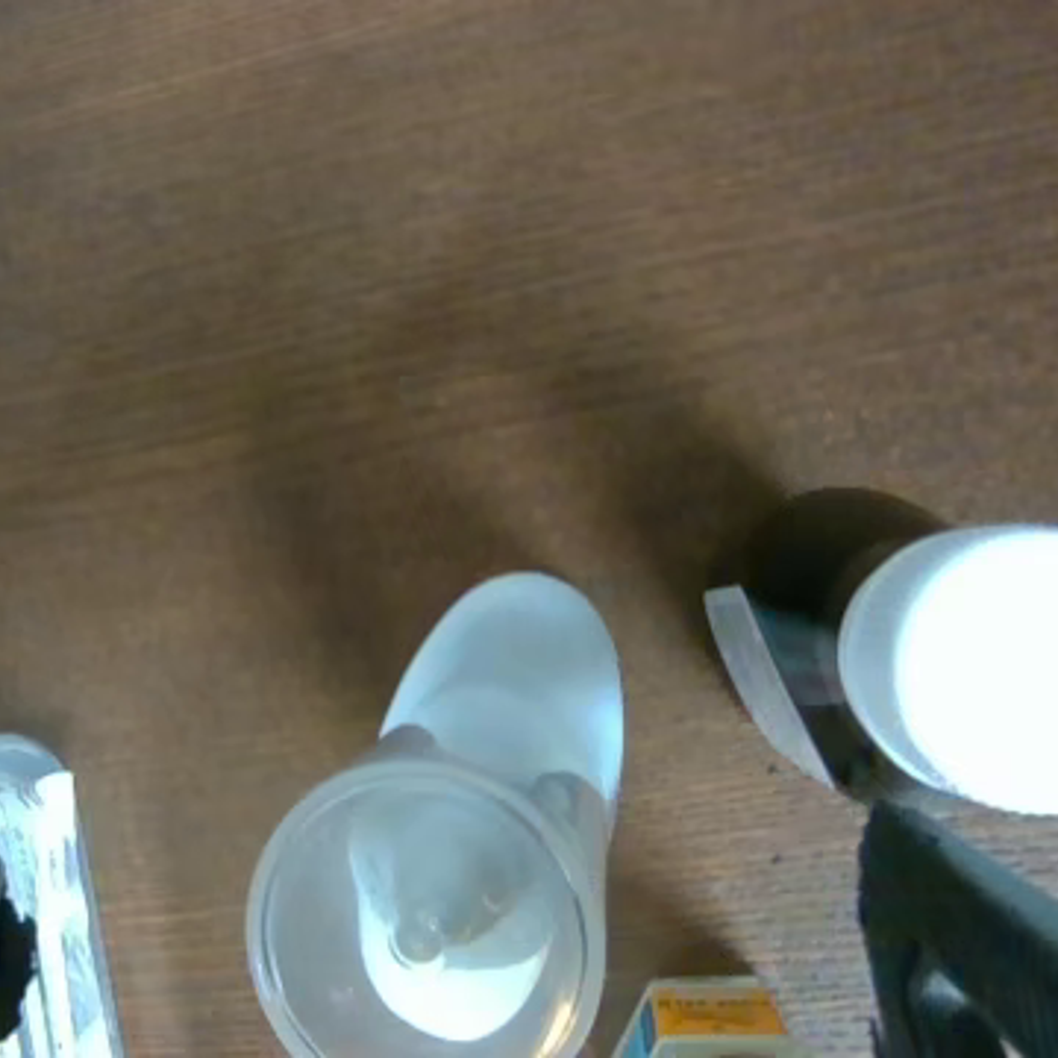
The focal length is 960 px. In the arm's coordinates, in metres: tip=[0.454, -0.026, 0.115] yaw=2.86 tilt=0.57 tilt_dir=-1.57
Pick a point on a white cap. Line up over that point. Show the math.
White cap: at (1018, 648)
Going straight down, the gripper lands at: (389, 875)
Error right in the picture: about 0.063 m
Error up in the picture: about 0.022 m
Picture right, in the arm's axes = (cos(yaw), sin(yaw)) = (cos(2.86), sin(2.86)) = (-0.961, 0.278)
Picture up, in the arm's axes = (-sin(yaw), cos(yaw)) = (-0.278, -0.961)
Move = error right * picture right + error up * picture up = 0.063 * (-0.961, 0.278) + 0.022 * (-0.278, -0.961) = (-0.067, -0.004) m
New position = tip + move = (0.454, -0.026) + (-0.067, -0.004) = (0.387, -0.030) m
Distance to move = sqrt((-0.067)^2 + (-0.004)^2) = 0.067 m
Already lined up (within 0.02 m)? 0.067 >= 0.02, so no
